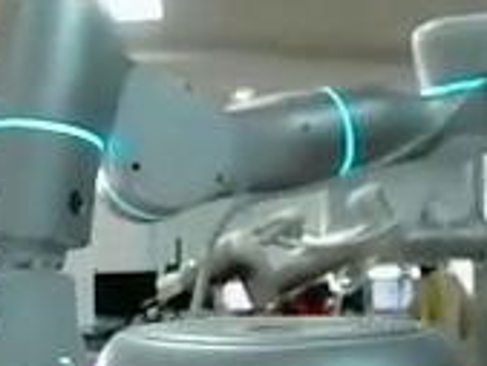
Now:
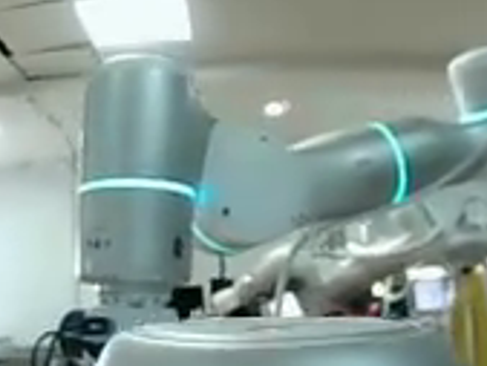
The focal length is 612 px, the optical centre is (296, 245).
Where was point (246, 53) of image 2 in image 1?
[219, 36]
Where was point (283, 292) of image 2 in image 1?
[229, 278]
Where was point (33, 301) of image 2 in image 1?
out of view
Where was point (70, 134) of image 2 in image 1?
hidden
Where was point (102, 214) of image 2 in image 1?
out of view
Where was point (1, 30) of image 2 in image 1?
out of view
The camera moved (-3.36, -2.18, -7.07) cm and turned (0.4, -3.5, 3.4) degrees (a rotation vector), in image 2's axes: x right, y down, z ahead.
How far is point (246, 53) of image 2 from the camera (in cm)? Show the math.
In image 1: (219, 36)
Lens distortion: too large to triangulate
Depth ≈ 386.1 cm
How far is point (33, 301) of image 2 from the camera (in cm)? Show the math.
In image 1: out of view, so can't triangulate
Depth ≈ 476.7 cm
